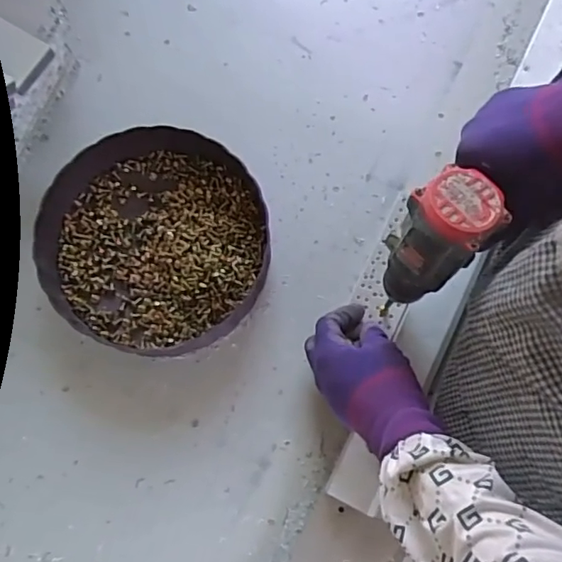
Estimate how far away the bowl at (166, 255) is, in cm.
54.2
